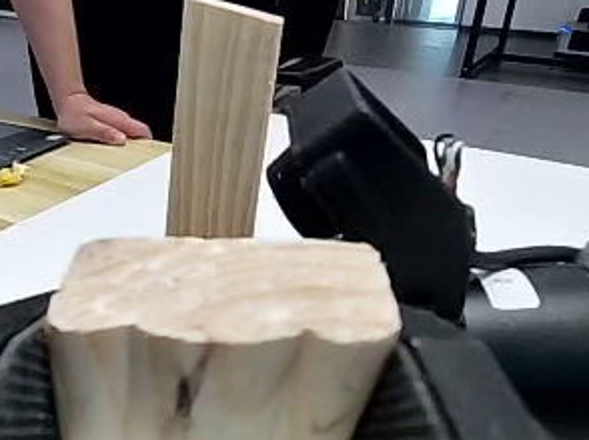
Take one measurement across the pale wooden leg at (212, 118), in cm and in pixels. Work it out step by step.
Real size ≈ 1.9 cm
Edges: (175, 115), (266, 123)
Apparent size = √((266 - 175)² + (123 - 115)²) = 91 px
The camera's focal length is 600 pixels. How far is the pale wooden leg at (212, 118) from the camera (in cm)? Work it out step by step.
Distance from the camera = focal length × real size / apparent size = 600 × 1.9 / 91 = 12.5 cm
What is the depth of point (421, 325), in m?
0.078
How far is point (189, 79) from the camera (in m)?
0.121
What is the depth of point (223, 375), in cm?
7.7
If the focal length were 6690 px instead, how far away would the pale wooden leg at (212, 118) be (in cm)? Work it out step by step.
Distance from the camera = focal length × real size / apparent size = 6690 × 1.9 / 91 = 139.7 cm
